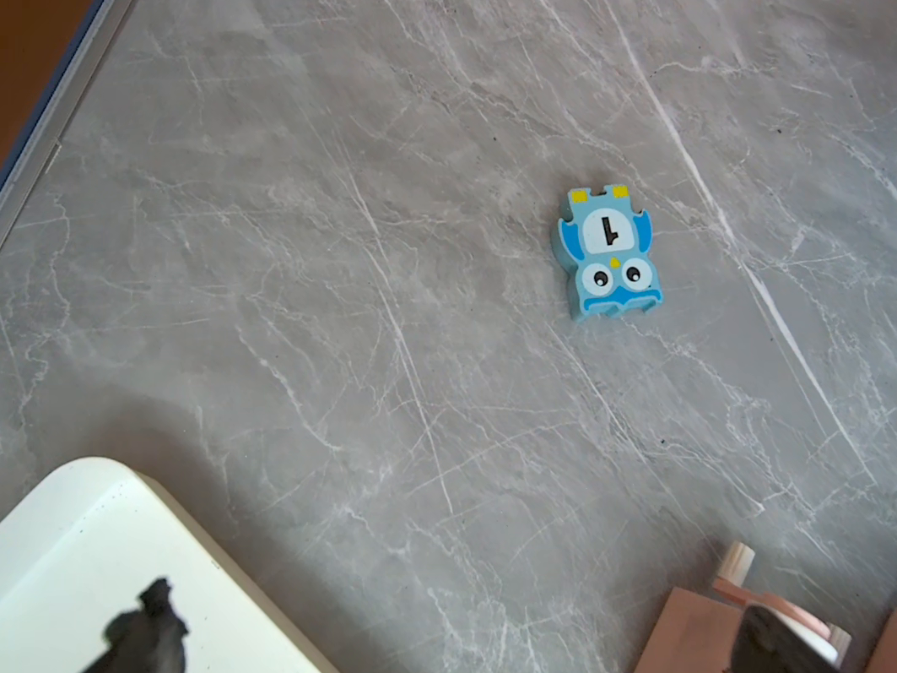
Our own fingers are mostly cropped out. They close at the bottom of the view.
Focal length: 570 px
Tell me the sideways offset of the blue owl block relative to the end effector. 77 mm right.
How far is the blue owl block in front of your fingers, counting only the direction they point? Approximately 242 mm.
